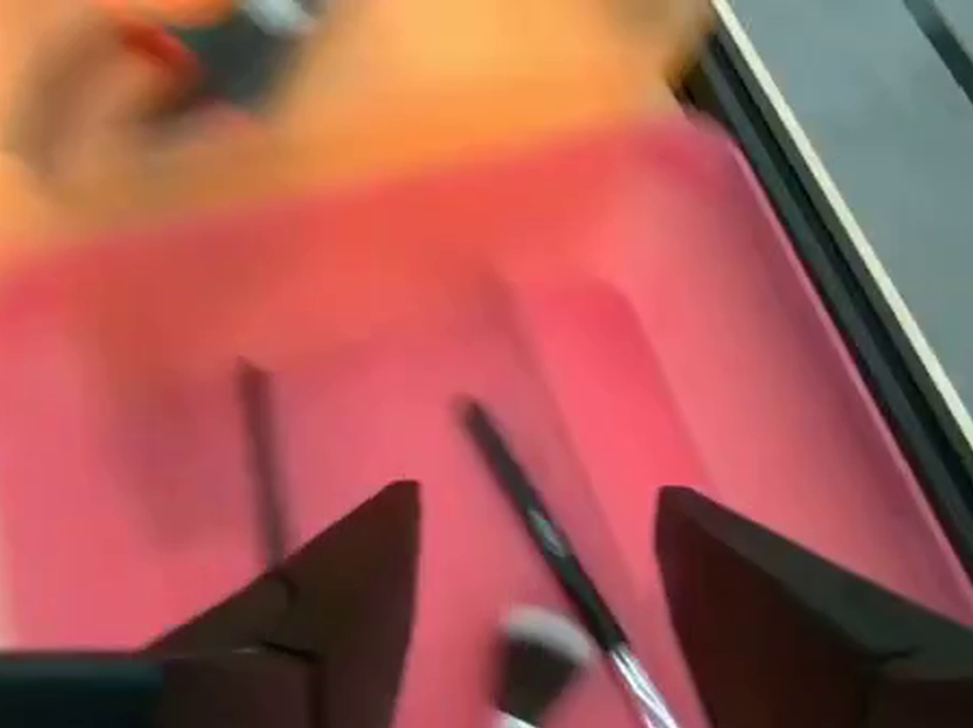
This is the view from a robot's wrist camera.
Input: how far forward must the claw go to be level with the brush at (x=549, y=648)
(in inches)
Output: 2.3 inches
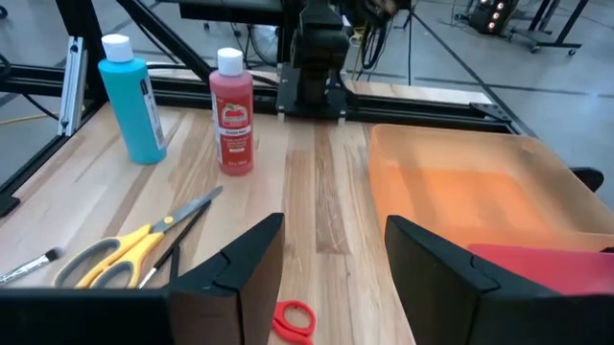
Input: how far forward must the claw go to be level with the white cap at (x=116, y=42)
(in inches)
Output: 10.6 inches
